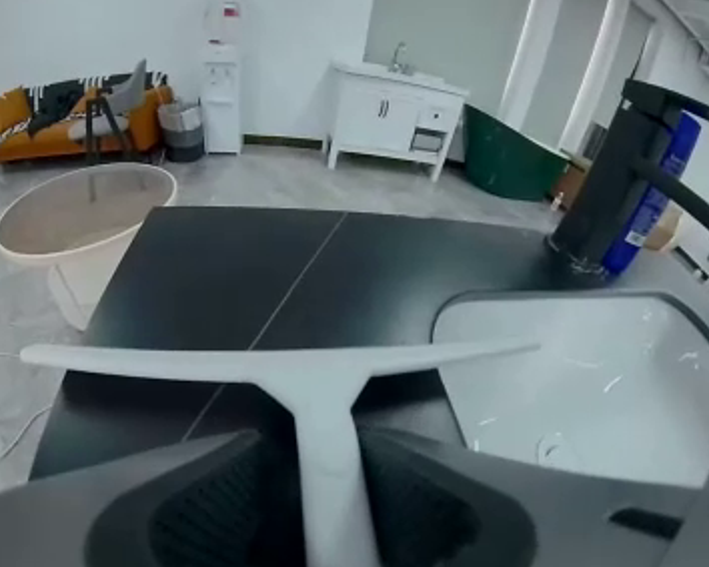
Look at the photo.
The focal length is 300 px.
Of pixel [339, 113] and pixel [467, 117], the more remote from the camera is pixel [467, 117].
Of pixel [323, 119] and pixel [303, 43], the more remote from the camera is pixel [323, 119].
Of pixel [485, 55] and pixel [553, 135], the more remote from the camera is pixel [553, 135].
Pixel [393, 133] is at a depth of 2.24 m.
